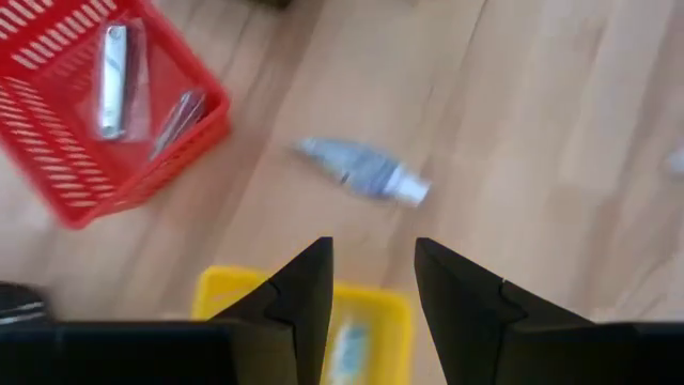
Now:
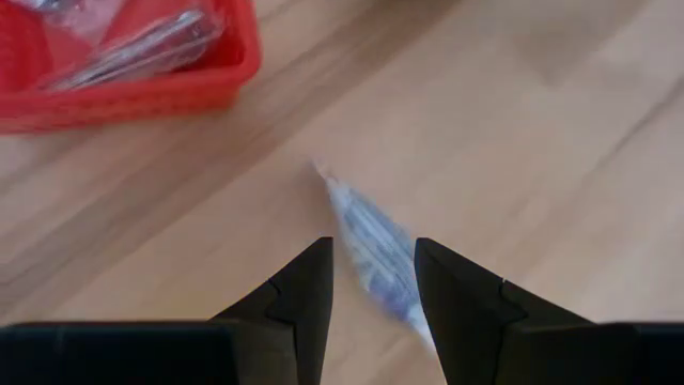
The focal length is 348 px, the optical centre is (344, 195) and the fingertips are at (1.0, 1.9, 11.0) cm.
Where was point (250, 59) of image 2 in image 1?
[223, 99]
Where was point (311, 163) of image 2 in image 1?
[293, 141]
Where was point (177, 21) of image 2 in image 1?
[181, 102]
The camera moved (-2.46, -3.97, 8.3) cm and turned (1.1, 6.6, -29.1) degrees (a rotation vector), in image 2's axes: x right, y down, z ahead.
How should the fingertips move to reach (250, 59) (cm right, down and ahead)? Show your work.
Same point in image 1: (223, 99)
Lens distortion: small, but the parallax is too slight for a reliable depth
Depth ≈ 9.4 cm
Right of the camera = (x - centre x) * depth / focal length = (250 - 344) * 9.4 / 348 = -2.5 cm
Down from the camera = (y - centre y) * depth / focal length = (59 - 195) * 9.4 / 348 = -3.7 cm
Offset = (right, down, depth) - fingertips = (-2.5, -3.7, 9.4) - (1.0, 1.9, 11.0) = (-3.5, -5.6, -1.6) cm
Between the fingers? no
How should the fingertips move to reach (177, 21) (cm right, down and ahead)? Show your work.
Same point in image 1: (181, 102)
Lens distortion: small
Without the rotation = (181, 102) rotated by (-1.1, -6.6, 29.1) degrees = (201, 23)
Shift in x = 201 - 177 = 24 px
Pixels from centre = 201 - 344 = -143 px
Depth = (focal length * move right - pixels from centre * move ahead) / shift = (348 * (-2.46) - (-143) * 8.3) / 24 = (-856.08 - (-1186.9)) / 24 = 330.82 / 24 = 13.8 cm
Right of the camera = (x - centre x) * depth / focal length = (177 - 344) * 13.8 / 348 = -6.6 cm
Down from the camera = (y - centre y) * depth / focal length = (21 - 195) * 13.8 / 348 = -6.9 cm
Offset = (right, down, depth) - fingertips = (-6.6, -6.9, 13.8) - (1.0, 1.9, 11.0) = (-7.6, -8.8, 2.8) cm
Between the fingers? no
